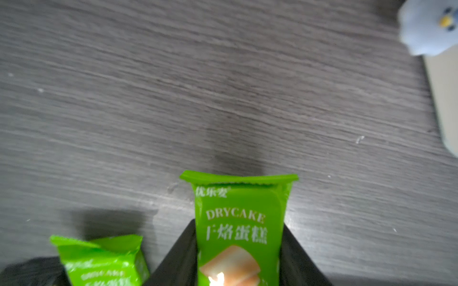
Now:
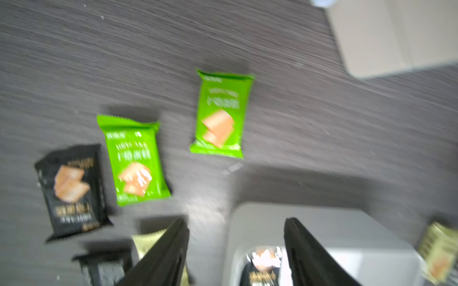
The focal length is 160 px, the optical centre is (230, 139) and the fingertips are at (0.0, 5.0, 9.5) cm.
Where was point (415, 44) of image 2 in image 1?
out of view
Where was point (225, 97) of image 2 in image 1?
[238, 223]
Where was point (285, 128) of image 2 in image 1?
[329, 228]
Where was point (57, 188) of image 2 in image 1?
out of view
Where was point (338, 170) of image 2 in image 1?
[407, 276]
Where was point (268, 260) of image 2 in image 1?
out of view
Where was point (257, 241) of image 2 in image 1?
out of view
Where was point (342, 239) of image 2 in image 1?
out of view
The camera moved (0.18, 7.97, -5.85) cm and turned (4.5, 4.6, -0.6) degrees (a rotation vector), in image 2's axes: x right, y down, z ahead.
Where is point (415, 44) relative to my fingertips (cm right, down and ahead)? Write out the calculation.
In image 1: out of view, so can't triangulate
Depth ≈ 10.8 cm
Right of the camera ≈ 12.5 cm
Down from the camera ≈ -6.0 cm
From the fingertips = (right, down, depth) - fingertips = (12.5, -6.0, 10.8) - (0.0, 5.0, 9.5) = (12.5, -11.0, 1.3) cm
Would the fingertips close on that exact spot? no
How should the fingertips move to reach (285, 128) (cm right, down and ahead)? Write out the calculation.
In image 1: (329, 228)
Lens distortion: small
With the camera's turn undone = (329, 228) rotated by (-4.5, -4.6, 0.6) degrees = (315, 242)
Parallax in y = 242 - 128 = 114 px
Pixels from centre = 242 - 139 = 103 px
Depth = (focal length × move down - pixels from centre × move ahead) / parallax = (160 × 7.97 - 103 × (-5.85)) / 114 = (1275.2 - (-602.55)) / 114 = 1877.75 / 114 = 16.5 cm
Right of the camera ≈ 5.6 cm
Down from the camera ≈ -1.0 cm
From the fingertips = (right, down, depth) - fingertips = (5.6, -1.0, 16.5) - (0.0, 5.0, 9.5) = (5.6, -6.0, 7.0) cm
Would the fingertips close on that exact spot? no
